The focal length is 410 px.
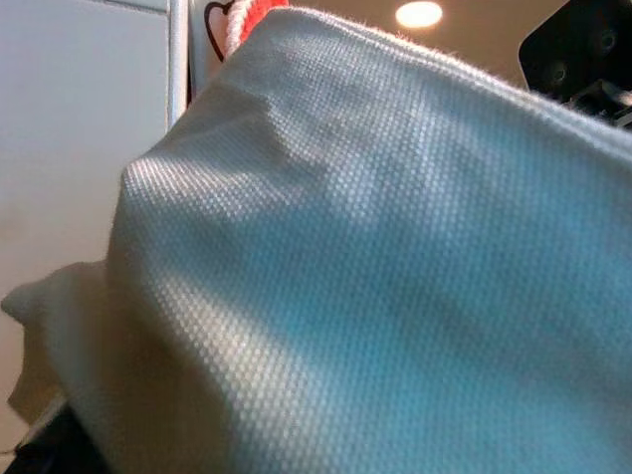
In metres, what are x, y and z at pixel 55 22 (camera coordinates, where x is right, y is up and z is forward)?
(-0.153, 0.126, 0.238)

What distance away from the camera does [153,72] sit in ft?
0.873

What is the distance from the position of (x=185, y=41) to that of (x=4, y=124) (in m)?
0.129

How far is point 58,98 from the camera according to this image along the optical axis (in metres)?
0.243

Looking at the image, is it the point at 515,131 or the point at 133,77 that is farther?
the point at 133,77

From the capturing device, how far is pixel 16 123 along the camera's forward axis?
0.237 metres

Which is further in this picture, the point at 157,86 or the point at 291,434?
the point at 157,86

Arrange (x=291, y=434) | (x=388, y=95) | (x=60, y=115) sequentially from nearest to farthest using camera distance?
(x=291, y=434) < (x=388, y=95) < (x=60, y=115)

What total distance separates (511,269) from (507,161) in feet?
0.053

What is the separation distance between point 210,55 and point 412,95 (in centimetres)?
31.3

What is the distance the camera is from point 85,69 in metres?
0.247

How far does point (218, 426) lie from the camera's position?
49 millimetres

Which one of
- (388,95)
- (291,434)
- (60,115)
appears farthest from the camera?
(60,115)

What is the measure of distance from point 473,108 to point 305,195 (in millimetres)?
30

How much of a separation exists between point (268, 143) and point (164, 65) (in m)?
0.247

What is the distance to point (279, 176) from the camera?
62mm

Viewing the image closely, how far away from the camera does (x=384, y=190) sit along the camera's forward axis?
0.198 ft

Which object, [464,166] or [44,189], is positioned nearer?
[464,166]

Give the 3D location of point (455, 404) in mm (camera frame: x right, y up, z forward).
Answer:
(19, -23, 56)

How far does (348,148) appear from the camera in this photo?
0.063m

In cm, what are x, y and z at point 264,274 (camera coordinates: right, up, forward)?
(-0.7, -0.5, 5.6)

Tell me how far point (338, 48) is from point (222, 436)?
0.065 metres

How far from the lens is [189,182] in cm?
6.4
